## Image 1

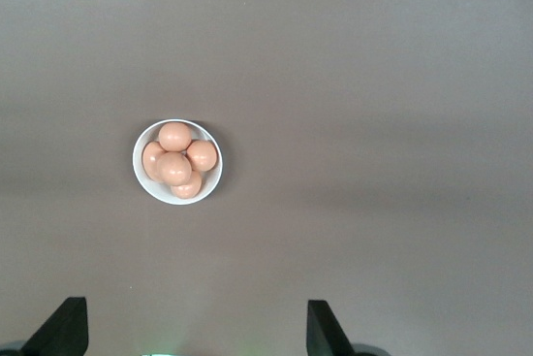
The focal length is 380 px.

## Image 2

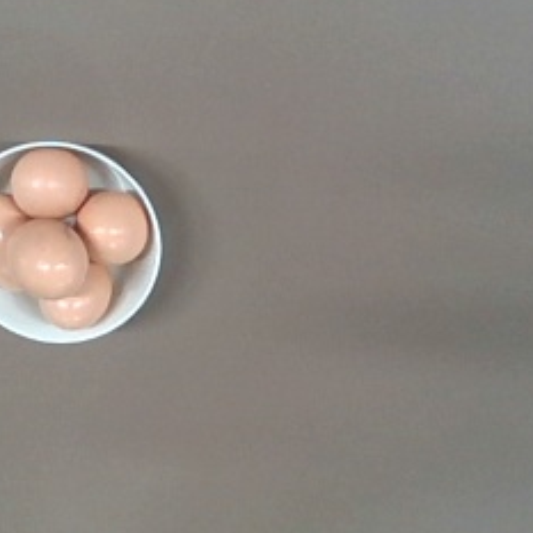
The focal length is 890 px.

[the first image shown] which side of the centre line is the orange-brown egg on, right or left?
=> left
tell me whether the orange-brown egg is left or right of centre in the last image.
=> left
